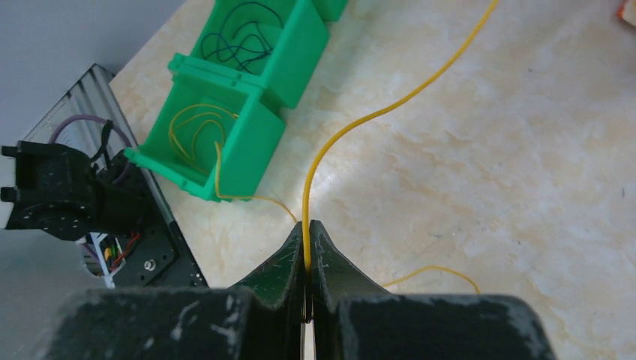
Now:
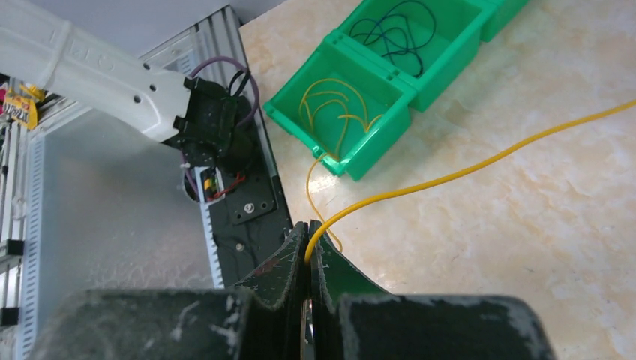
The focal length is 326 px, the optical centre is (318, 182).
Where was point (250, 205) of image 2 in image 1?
[150, 262]
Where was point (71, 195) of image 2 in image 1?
out of view
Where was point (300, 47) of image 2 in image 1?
[168, 83]
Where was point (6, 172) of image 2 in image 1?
out of view
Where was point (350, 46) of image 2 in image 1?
[193, 65]
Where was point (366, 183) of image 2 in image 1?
[259, 199]
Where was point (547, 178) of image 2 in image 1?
[427, 135]
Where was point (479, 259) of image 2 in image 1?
[386, 241]
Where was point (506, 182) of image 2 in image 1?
[390, 152]
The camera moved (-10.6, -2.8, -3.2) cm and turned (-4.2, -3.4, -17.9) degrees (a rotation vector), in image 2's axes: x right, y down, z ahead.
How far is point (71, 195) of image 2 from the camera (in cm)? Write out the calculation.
In image 1: out of view, so can't triangulate
Depth by eye ≈ 59.1 cm
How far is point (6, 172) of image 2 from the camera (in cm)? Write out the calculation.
In image 1: out of view, so can't triangulate
Depth by eye ≈ 68.3 cm
